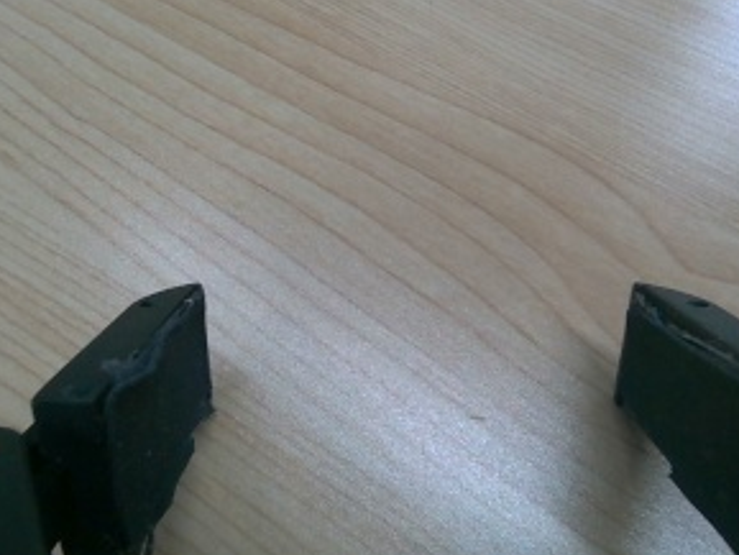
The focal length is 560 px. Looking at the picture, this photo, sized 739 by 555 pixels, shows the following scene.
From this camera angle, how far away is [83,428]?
0.199ft

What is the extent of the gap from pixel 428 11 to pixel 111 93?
0.293 feet

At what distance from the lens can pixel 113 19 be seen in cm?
15.7

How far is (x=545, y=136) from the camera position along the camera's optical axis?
0.444ft

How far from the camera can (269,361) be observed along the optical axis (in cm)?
10.7

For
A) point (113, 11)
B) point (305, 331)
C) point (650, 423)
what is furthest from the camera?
point (113, 11)

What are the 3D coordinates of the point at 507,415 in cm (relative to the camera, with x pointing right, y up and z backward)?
(2.5, -2.5, -10.2)

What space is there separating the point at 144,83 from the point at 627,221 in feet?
0.406

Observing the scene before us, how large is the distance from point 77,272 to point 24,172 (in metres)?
0.033

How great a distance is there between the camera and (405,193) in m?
0.127

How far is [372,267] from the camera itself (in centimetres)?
11.7

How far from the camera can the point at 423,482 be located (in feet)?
0.315

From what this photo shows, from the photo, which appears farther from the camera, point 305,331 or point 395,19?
point 395,19

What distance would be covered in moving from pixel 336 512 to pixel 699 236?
0.096 metres

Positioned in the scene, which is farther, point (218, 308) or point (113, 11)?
point (113, 11)

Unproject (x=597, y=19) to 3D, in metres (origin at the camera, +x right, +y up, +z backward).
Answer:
(0.064, 0.073, -0.158)

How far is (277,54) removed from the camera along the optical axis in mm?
150

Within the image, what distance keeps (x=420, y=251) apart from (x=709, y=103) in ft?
0.288

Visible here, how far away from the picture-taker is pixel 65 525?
0.064m

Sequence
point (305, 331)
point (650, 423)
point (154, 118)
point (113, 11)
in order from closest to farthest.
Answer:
point (650, 423) → point (305, 331) → point (154, 118) → point (113, 11)

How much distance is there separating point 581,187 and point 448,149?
32 millimetres

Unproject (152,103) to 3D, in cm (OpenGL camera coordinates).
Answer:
(-5.5, 4.4, -14.1)

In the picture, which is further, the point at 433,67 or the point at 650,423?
the point at 433,67
